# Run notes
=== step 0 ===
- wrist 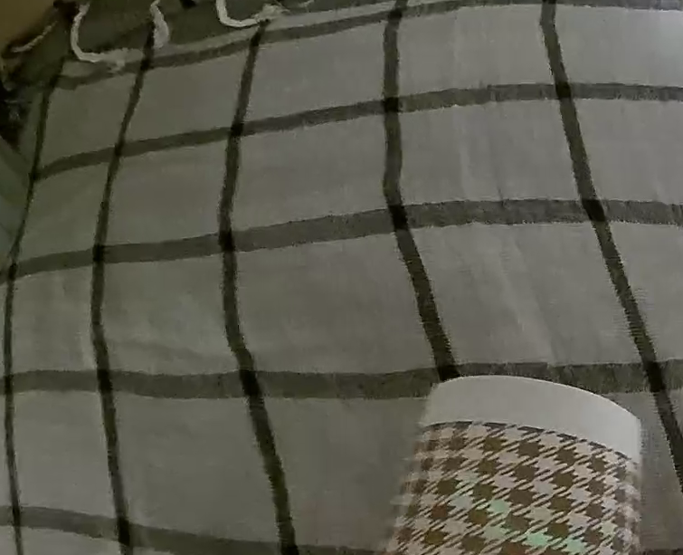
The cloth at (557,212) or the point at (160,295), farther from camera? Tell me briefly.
The point at (160,295) sits farther back.
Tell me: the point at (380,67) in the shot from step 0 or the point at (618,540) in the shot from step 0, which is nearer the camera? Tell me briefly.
Should be the point at (618,540) in the shot from step 0.
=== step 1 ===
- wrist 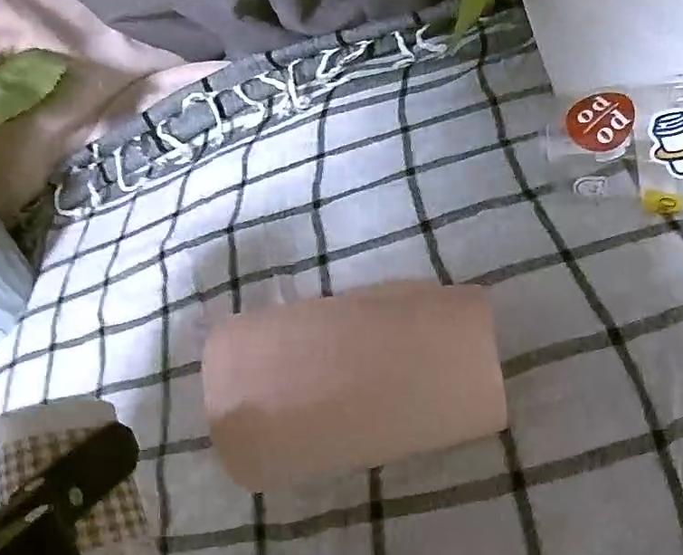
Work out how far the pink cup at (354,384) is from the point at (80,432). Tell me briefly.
Around 9.7 centimeters.
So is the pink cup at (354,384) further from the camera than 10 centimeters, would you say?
yes
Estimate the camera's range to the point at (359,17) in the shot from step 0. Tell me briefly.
Estimated at 22.1 centimeters.
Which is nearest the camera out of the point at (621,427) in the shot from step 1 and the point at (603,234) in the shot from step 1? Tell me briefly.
The point at (621,427) in the shot from step 1 is closer to the camera.
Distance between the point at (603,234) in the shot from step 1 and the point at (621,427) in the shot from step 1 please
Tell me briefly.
The distance is about 10.7 centimeters.
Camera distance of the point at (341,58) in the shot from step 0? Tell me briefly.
Close to 21.3 centimeters.
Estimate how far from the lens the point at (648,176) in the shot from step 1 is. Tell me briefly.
Depth: 22.1 centimeters.
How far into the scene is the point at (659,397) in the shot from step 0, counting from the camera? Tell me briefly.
13.0 centimeters, roughly.
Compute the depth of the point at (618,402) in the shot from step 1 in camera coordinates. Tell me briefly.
That's 19.8 centimeters.
